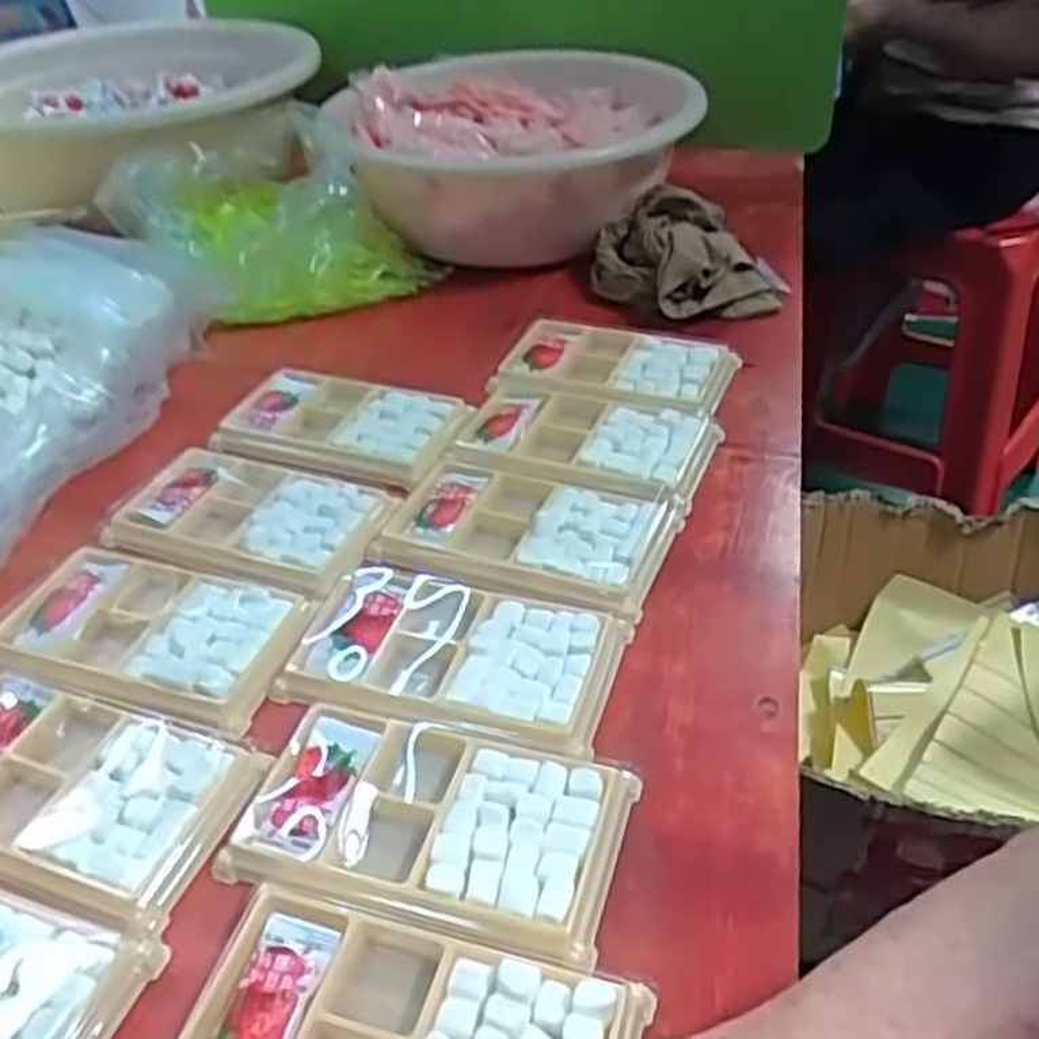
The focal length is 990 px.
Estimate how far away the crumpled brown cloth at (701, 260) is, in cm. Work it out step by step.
Endpoints: (598, 234), (789, 291)
Actual span ≈ 13.5 cm
Span in pixels = √((789 - 598)² + (291 - 234)²) = 199 px
Depth = focal length × actual span / span in pixels = 990 × 13.5 / 199 = 67.2 cm
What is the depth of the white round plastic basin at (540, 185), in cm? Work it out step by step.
Endpoints: (318, 117), (704, 117)
Actual span ≈ 28.7 cm
Span in pixels = 704 - 318 = 386 px
Depth = focal length × actual span / span in pixels = 990 × 28.7 / 386 = 73.6 cm
